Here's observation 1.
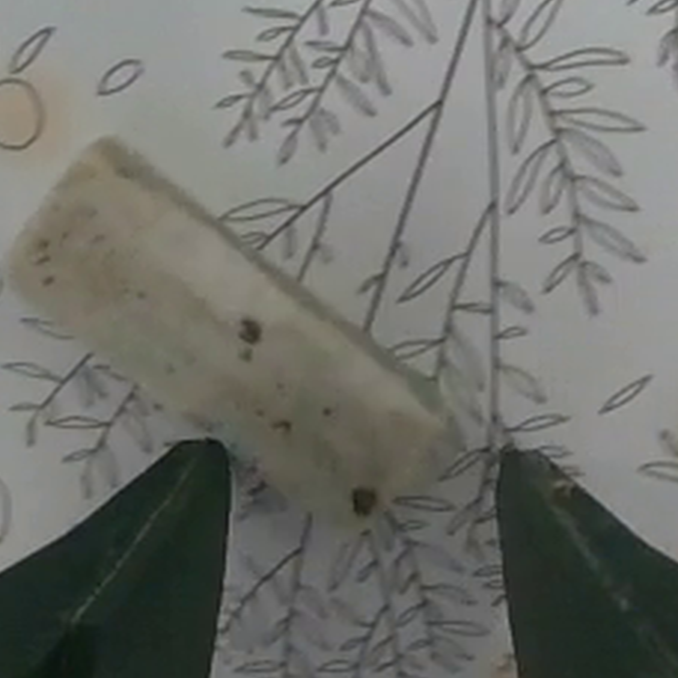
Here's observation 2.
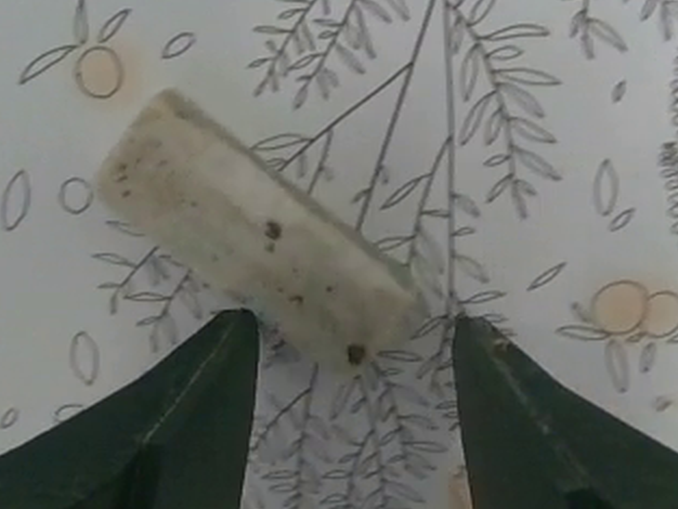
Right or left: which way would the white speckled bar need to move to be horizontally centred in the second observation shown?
right
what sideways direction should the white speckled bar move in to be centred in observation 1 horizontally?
right
